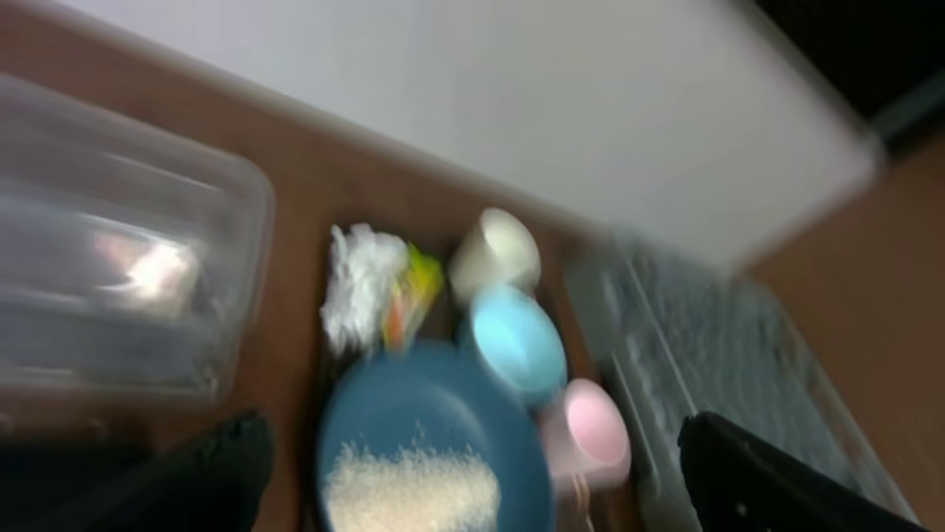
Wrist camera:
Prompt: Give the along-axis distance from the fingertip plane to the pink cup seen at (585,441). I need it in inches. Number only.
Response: 9.4

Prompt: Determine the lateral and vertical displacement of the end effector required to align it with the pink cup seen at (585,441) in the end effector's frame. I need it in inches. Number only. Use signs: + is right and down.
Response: 3.8, 9.8

